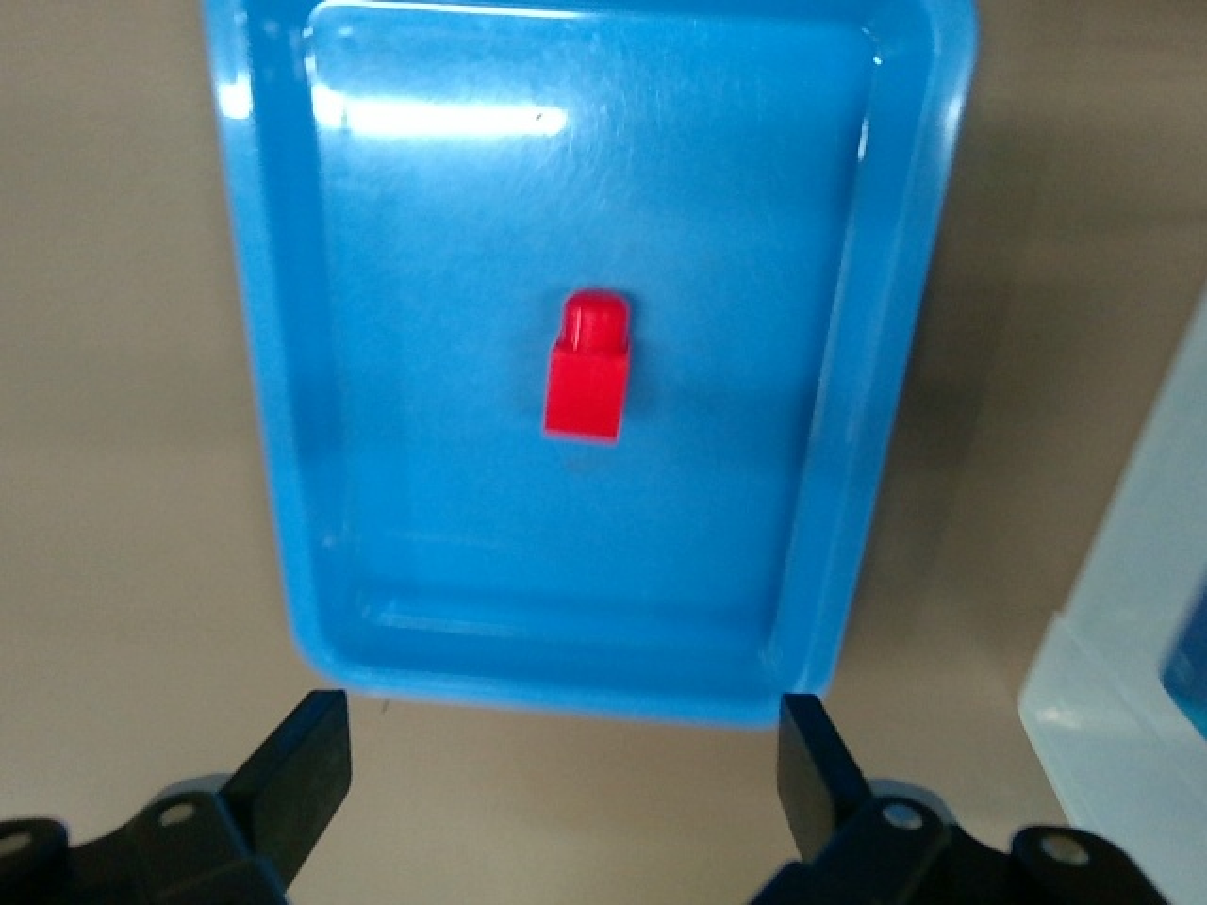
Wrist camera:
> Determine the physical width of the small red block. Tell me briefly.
Measured across, the small red block comes to 1.2 inches.
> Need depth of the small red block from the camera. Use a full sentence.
From the lens, the small red block is about 11.5 inches away.
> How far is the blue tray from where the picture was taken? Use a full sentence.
Along the camera's viewing axis, the blue tray is 11.9 inches out.
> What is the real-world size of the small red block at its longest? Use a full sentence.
Based on the photo, the length of the small red block is estimated at 2.4 inches.
